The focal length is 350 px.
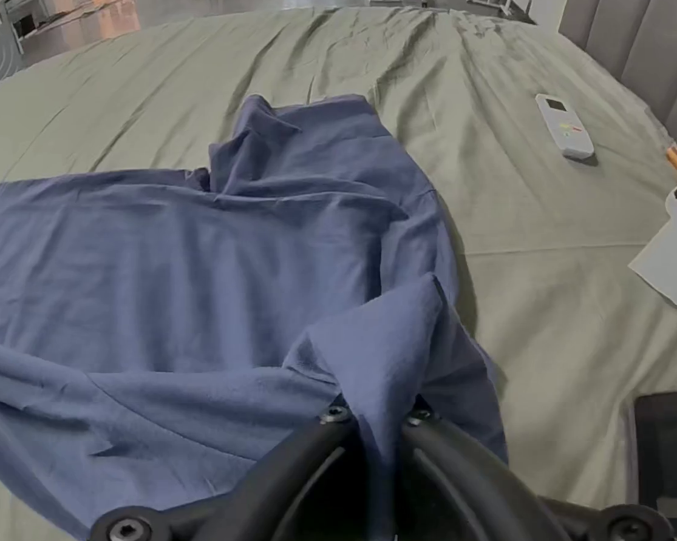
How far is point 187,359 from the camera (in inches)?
8.60

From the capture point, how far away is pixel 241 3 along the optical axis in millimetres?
2645

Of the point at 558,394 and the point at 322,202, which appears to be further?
the point at 322,202

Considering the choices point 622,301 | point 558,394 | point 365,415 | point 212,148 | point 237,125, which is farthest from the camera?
point 237,125

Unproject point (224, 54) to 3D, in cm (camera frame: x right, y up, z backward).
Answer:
(-20.9, 36.7, -50.5)

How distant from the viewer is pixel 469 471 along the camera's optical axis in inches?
2.46

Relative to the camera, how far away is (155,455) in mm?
177

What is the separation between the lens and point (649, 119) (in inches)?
15.04

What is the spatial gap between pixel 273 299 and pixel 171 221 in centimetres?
12.9

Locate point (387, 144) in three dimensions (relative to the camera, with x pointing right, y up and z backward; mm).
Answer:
(47, 125, -324)

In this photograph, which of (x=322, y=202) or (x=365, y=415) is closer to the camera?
(x=365, y=415)

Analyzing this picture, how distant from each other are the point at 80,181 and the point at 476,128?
465 mm

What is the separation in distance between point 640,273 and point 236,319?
0.348 m

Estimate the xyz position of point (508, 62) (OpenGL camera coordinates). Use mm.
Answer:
(290, 365, -479)

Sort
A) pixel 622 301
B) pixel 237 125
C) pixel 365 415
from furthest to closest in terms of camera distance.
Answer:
pixel 237 125 > pixel 622 301 > pixel 365 415

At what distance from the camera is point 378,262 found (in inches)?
9.61

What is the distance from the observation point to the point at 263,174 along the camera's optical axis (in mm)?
302

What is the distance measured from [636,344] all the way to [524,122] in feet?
0.982

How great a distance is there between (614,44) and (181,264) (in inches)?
33.56

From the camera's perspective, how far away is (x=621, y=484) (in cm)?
14.6

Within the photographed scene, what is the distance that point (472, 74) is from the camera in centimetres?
44.1

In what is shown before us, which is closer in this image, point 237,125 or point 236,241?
point 236,241

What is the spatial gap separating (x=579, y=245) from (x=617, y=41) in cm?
59.7
